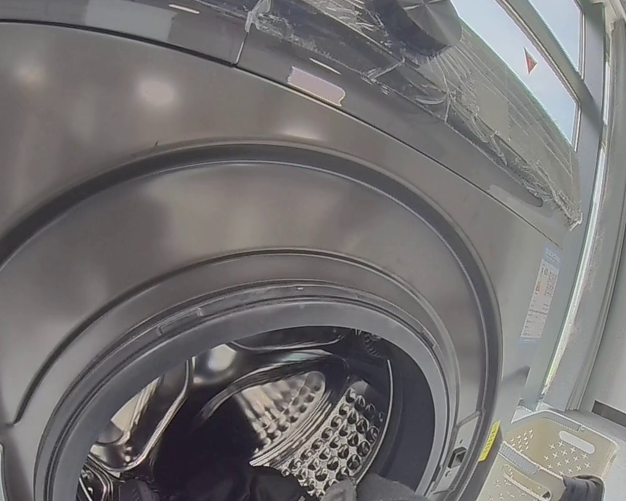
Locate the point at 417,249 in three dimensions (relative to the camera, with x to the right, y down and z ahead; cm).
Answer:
(6.8, -0.2, 20.4)

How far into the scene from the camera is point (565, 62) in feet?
4.706

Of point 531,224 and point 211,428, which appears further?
point 211,428

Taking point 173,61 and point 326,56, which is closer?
point 173,61

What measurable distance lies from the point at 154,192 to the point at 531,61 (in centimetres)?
194.2

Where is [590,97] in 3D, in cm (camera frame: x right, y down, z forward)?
(182.8, -117.3, 166.1)

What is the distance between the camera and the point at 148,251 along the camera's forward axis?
0.447 ft

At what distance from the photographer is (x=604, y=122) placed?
1639 millimetres

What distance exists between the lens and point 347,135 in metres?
0.164

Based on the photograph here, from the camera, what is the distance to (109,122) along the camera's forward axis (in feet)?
0.386

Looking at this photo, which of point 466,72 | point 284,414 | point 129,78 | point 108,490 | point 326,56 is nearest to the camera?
point 129,78

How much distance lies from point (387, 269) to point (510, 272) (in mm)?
137

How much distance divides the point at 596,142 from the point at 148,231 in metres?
2.588

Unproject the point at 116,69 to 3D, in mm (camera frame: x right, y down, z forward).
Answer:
(-79, -75, 115)

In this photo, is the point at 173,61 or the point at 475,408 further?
the point at 475,408

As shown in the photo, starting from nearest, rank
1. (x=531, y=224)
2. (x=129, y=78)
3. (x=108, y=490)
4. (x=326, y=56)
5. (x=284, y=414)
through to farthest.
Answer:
1. (x=129, y=78)
2. (x=326, y=56)
3. (x=531, y=224)
4. (x=108, y=490)
5. (x=284, y=414)

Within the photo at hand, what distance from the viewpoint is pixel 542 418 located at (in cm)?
68.4

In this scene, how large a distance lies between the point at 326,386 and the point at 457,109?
0.498 metres

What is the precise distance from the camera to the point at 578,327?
1581mm

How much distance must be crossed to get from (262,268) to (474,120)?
0.167 metres

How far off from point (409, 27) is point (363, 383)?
0.513 metres

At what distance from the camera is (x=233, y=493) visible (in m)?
0.318

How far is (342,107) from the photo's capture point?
160 mm
